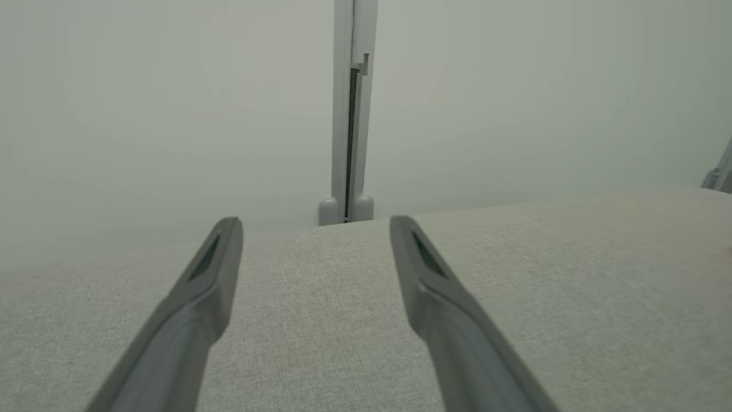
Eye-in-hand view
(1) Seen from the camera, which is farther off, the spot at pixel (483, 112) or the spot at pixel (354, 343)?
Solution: The spot at pixel (483, 112)
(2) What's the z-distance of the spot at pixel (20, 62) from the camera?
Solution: Roughly 466 millimetres
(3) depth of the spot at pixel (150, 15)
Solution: Roughly 500 millimetres
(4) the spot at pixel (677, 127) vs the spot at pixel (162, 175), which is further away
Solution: The spot at pixel (677, 127)
